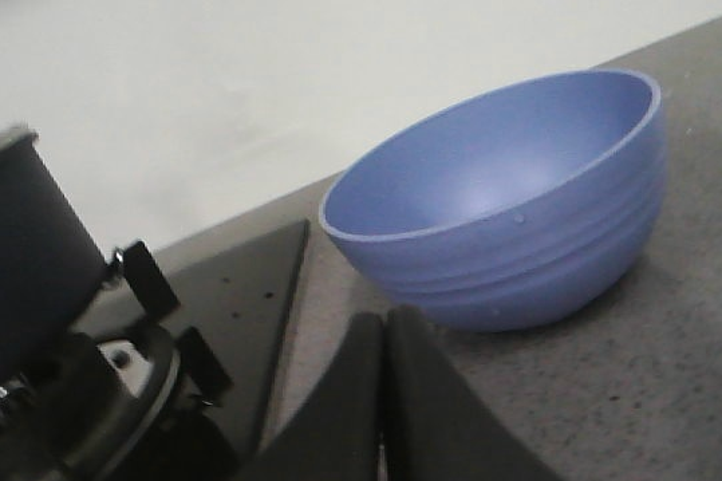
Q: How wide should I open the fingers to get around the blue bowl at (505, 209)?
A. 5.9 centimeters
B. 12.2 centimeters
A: B
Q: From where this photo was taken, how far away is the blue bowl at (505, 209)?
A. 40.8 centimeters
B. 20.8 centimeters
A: B
